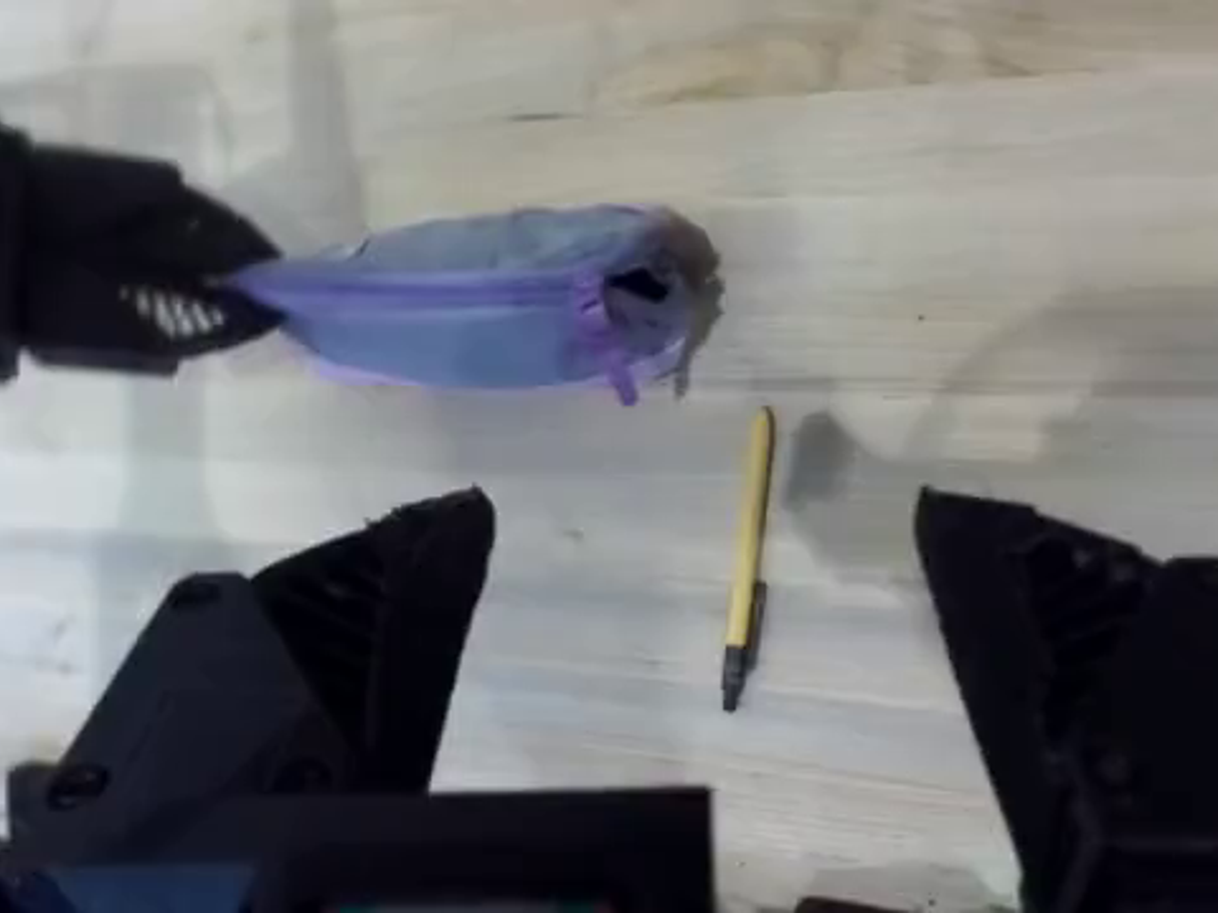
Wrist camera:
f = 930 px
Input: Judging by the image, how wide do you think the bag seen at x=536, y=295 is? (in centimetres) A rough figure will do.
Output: 7 cm
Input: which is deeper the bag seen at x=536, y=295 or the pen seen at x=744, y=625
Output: The pen
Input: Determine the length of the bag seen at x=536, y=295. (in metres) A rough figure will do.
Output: 0.20 m
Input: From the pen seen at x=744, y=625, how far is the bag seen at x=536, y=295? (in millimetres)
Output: 185 mm
